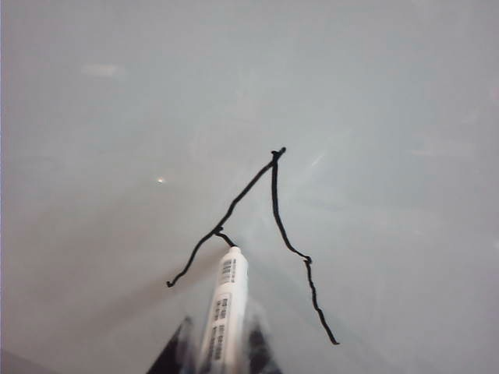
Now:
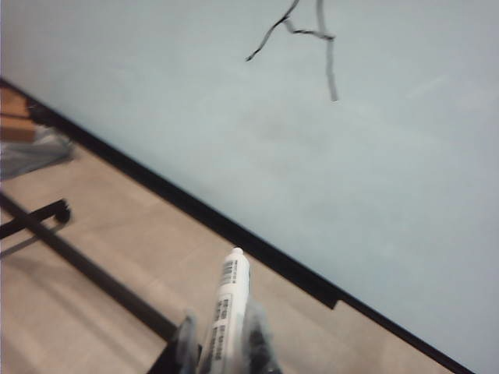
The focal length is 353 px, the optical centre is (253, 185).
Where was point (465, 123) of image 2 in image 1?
out of view
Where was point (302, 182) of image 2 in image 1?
out of view
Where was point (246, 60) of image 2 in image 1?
[167, 286]
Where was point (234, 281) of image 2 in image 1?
moved
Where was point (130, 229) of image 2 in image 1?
out of view
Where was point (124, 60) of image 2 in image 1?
out of view
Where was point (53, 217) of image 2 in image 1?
out of view
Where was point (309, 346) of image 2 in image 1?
out of view
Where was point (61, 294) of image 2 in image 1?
out of view
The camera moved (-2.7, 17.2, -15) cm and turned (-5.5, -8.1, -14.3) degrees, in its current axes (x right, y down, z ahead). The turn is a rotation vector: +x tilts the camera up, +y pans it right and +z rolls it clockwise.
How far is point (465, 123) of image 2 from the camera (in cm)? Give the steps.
Match in image 1: out of view, so can't triangulate
Depth ≈ 30.6 cm
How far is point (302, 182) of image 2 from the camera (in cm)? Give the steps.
Match in image 1: out of view, so can't triangulate
Depth ≈ 41.5 cm
